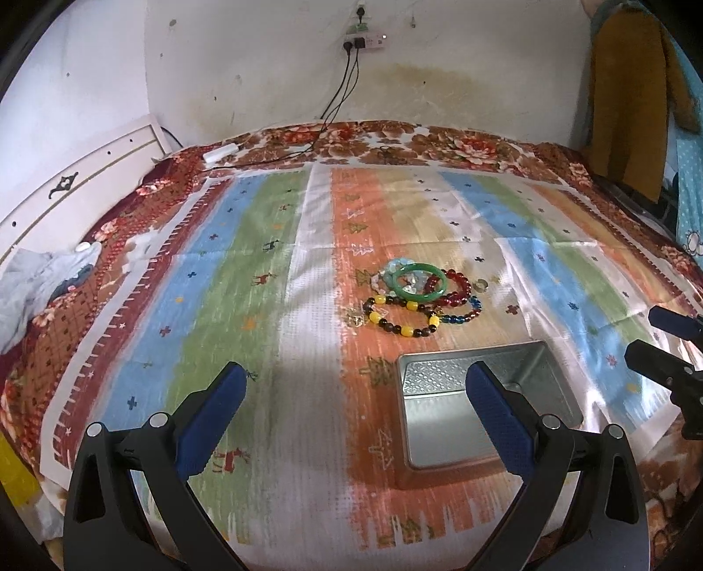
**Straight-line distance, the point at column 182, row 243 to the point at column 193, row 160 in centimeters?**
roughly 61.9 cm

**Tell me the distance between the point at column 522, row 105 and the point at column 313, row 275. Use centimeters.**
Straight line: 125.4 cm.

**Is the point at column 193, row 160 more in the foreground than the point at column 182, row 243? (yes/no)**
no

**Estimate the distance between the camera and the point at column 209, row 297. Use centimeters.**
33.4 cm or so.

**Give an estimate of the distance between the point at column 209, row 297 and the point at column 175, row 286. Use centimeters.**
8.1 cm

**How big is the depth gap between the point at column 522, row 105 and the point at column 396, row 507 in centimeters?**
68.6 cm more distance.

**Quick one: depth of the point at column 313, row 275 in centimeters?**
Close to 36.9 cm.

